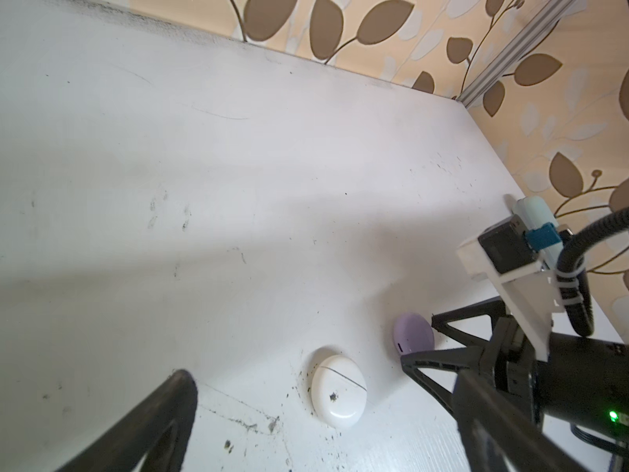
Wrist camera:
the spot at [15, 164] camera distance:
20 centimeters
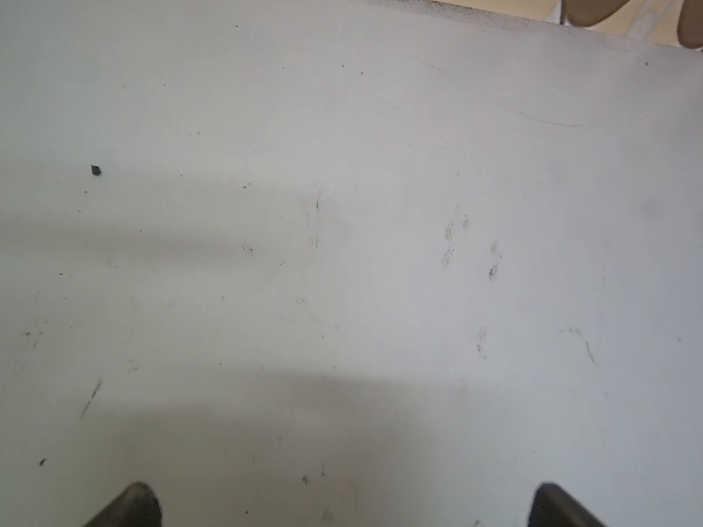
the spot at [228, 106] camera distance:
23 centimeters
